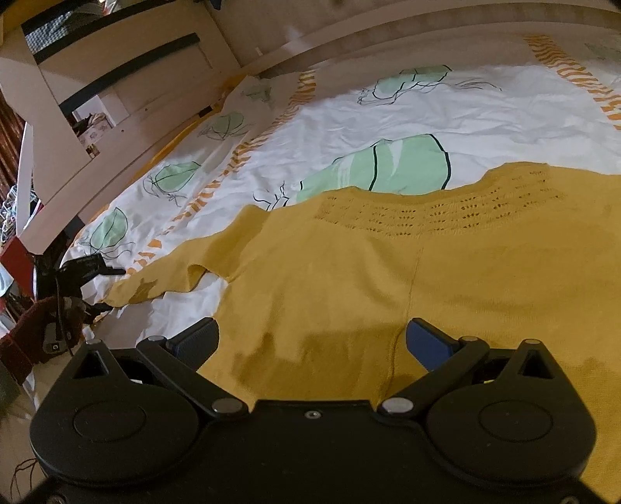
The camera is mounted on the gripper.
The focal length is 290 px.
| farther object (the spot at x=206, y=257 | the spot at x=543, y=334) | spot at x=206, y=257 |
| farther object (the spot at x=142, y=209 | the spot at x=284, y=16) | spot at x=284, y=16 |
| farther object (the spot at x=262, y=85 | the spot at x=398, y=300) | spot at x=262, y=85 |
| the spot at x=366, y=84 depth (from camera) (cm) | 73.4 |
